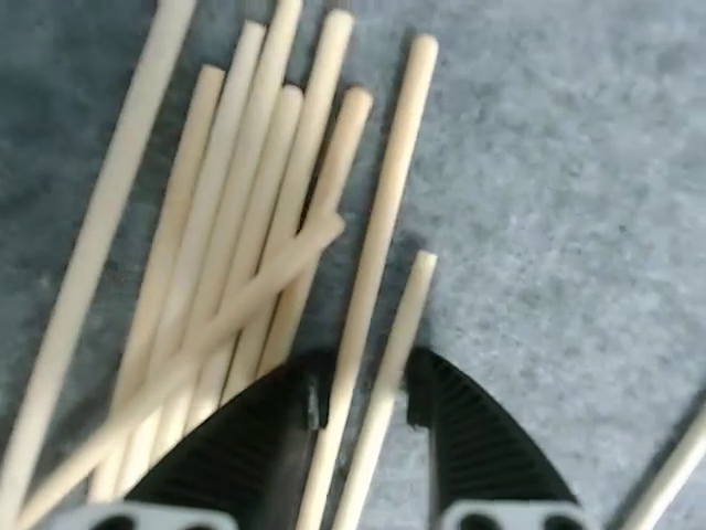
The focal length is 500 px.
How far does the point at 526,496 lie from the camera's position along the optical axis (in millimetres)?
81

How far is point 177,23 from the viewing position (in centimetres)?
11.1

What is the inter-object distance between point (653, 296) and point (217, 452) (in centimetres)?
11.0

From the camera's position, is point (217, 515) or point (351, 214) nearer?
point (217, 515)

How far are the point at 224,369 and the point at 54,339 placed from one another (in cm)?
4.2

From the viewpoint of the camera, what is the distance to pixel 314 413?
0.367 ft

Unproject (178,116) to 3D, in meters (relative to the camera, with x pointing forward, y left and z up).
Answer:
(0.117, 0.044, 0.035)

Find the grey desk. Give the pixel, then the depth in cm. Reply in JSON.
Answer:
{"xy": [552, 199], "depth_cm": 12.1}

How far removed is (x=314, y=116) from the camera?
115 millimetres

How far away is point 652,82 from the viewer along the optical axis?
4.55 inches

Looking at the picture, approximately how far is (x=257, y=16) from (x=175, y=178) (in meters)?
0.041

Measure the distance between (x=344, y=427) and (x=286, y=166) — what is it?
0.072 meters

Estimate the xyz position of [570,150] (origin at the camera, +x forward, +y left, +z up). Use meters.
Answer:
(0.118, -0.048, 0.027)

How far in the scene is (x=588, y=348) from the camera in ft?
0.426

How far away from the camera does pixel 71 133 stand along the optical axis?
115 millimetres

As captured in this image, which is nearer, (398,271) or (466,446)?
(466,446)

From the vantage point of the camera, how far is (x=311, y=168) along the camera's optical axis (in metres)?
0.120
